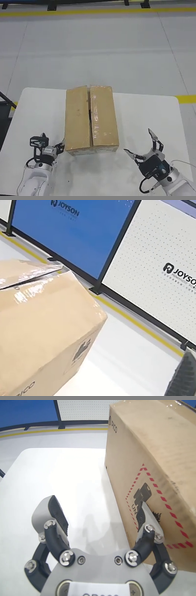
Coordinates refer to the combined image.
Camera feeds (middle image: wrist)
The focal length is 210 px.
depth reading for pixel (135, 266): 243 cm
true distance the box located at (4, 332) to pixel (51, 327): 7 cm
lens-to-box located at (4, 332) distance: 25 cm
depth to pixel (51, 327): 31 cm
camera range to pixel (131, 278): 247 cm
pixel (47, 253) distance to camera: 278 cm
